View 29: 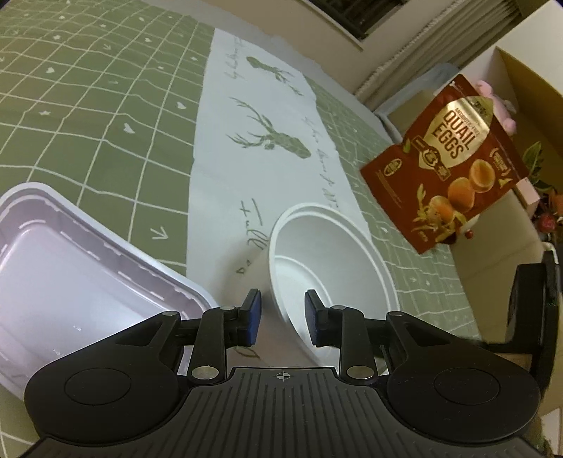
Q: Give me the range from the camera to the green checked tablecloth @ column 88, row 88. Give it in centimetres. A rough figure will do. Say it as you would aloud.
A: twenty centimetres
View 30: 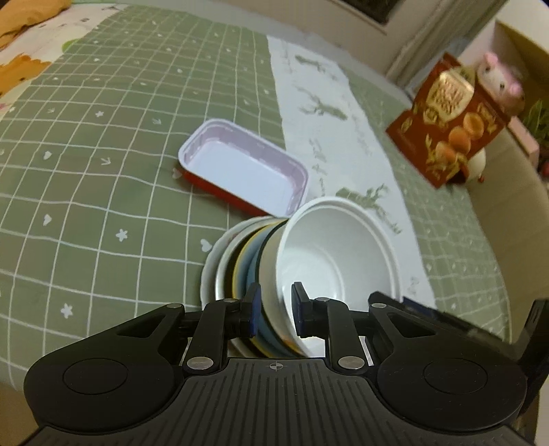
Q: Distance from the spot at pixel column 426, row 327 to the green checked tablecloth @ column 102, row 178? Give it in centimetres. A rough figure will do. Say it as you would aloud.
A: thirty-four centimetres
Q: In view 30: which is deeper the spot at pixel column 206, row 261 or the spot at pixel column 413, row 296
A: the spot at pixel column 413, row 296
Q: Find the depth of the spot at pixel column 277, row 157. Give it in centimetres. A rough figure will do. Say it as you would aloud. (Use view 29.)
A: thirty-seven centimetres
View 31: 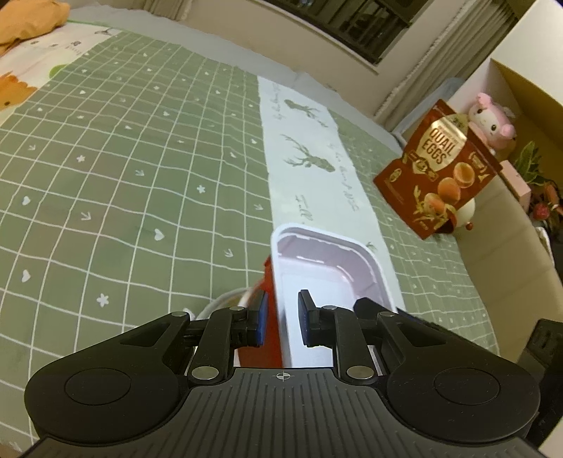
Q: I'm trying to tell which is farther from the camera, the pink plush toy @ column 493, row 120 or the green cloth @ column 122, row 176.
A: the pink plush toy
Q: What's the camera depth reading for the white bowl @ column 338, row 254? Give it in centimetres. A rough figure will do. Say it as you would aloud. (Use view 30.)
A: twenty-four centimetres
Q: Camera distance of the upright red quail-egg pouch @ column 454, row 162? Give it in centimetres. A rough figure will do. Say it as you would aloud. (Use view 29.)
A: forty-six centimetres
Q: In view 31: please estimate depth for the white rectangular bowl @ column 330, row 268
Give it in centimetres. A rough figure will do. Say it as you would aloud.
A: twenty-three centimetres
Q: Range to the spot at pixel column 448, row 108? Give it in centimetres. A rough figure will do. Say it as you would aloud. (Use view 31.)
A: fifty-nine centimetres
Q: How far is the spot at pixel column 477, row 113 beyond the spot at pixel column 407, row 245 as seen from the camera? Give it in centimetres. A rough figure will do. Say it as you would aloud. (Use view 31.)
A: forty-seven centimetres
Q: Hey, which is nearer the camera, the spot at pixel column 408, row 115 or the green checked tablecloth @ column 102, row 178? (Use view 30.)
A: the green checked tablecloth @ column 102, row 178
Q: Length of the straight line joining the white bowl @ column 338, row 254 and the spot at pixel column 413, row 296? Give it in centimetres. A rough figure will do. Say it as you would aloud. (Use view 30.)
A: twenty-six centimetres
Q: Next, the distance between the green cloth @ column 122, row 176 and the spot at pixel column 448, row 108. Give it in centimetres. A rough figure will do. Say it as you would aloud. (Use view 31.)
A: eighty-one centimetres
